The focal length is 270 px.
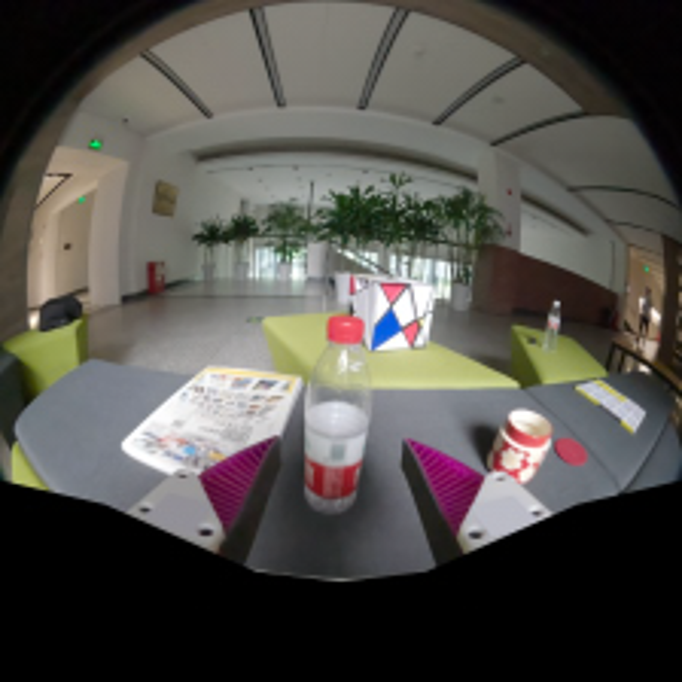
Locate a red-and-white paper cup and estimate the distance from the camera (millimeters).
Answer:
(525, 446), 275 millimeters

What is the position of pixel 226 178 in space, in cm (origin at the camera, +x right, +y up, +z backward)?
(-325.5, 459.4, -599.1)

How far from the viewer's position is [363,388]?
22.9cm

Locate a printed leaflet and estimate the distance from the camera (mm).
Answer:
[214,415], 410 mm

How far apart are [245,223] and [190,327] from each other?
158.11 inches

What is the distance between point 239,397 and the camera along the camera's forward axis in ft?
1.57

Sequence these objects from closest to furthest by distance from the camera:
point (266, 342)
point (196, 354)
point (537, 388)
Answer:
point (537, 388) < point (196, 354) < point (266, 342)

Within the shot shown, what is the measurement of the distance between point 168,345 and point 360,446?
2.09 metres

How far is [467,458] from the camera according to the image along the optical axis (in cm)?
36.2

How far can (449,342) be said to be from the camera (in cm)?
239.8

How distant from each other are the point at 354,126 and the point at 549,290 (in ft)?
16.39

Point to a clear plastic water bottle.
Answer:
[339, 421]

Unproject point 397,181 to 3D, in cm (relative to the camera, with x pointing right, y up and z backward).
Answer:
(82.6, 235.8, -338.6)

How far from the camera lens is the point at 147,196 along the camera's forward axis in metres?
3.23

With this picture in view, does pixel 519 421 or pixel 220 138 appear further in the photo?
pixel 220 138

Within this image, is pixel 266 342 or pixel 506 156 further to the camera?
pixel 506 156

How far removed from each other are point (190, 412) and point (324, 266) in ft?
14.42

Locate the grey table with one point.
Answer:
(92, 412)

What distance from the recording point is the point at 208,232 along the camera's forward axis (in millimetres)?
5310

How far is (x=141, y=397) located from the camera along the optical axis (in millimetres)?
435

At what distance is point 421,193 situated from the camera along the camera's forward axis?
22.585ft
